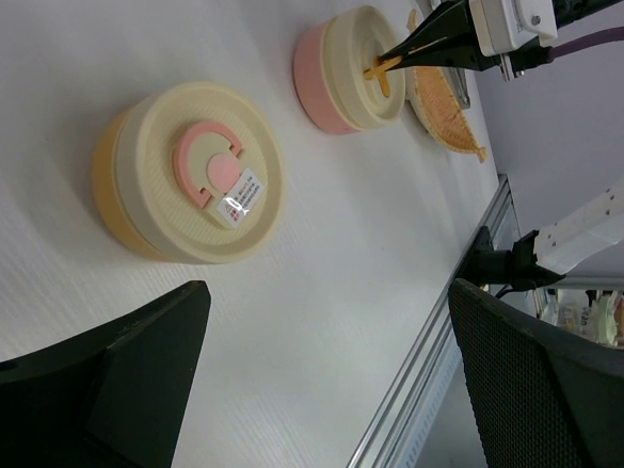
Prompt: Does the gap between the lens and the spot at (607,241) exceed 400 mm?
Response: Yes

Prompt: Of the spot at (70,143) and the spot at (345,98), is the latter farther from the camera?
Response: Yes

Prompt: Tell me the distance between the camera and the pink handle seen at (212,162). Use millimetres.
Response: About 259 mm

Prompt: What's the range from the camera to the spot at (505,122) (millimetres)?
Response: About 885 mm

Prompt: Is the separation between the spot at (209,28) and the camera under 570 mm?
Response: Yes

